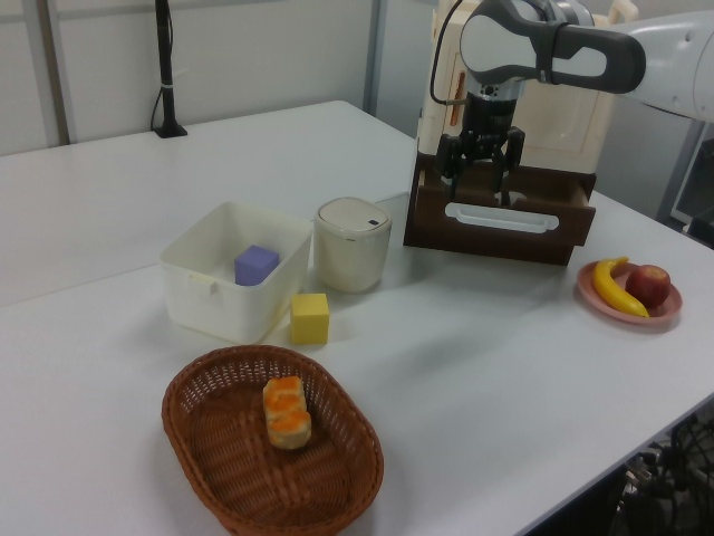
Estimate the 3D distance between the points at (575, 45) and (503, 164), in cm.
35.8
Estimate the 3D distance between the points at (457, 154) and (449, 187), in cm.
5.2
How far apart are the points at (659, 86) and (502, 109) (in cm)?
31.3
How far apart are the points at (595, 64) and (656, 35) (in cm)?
6.3
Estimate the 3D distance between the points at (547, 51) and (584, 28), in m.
0.044
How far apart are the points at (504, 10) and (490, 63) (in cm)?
6.1
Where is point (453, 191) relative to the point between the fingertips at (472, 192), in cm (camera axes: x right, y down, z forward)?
-3.5, 0.2, -3.3
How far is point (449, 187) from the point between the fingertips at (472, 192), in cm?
5.6
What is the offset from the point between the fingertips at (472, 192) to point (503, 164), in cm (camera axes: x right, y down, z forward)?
4.6, -4.2, -2.2
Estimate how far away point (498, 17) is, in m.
0.803
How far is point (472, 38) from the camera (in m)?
0.826
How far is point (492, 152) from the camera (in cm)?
105.8
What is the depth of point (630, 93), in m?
0.712
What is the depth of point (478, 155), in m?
1.050
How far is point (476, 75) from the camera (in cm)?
85.3
